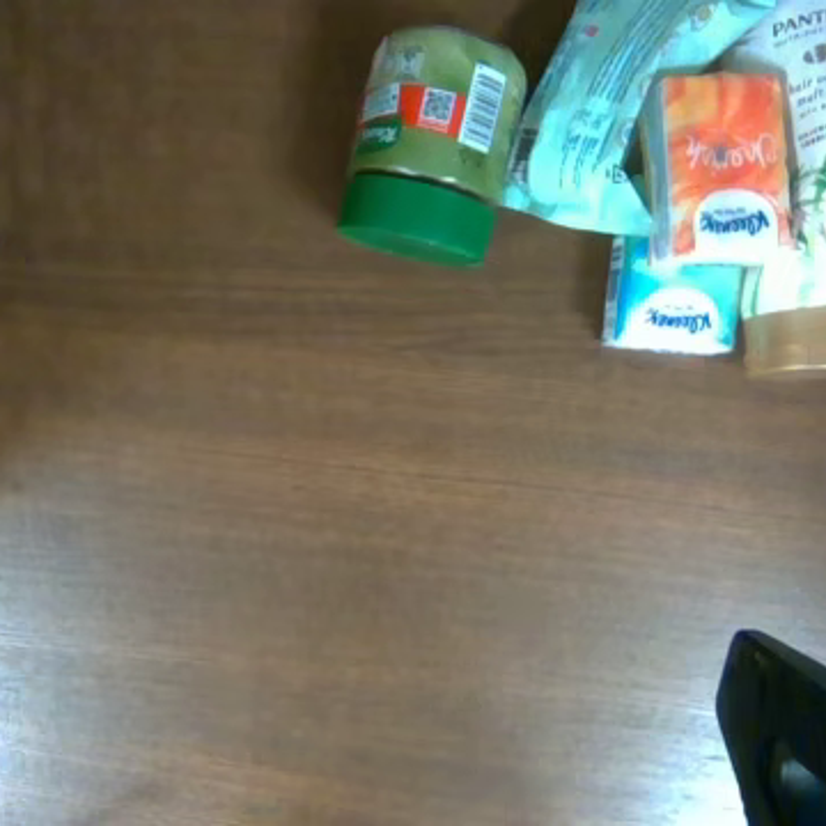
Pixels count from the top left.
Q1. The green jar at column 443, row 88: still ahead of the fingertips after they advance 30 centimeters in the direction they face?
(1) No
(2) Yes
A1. (1) No

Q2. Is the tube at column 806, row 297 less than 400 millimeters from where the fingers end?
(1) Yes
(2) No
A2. (1) Yes

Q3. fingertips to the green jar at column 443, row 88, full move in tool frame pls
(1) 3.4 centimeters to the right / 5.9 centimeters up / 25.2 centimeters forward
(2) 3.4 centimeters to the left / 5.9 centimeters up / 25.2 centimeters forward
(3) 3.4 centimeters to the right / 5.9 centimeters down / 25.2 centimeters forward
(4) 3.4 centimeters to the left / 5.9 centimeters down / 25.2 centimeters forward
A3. (1) 3.4 centimeters to the right / 5.9 centimeters up / 25.2 centimeters forward

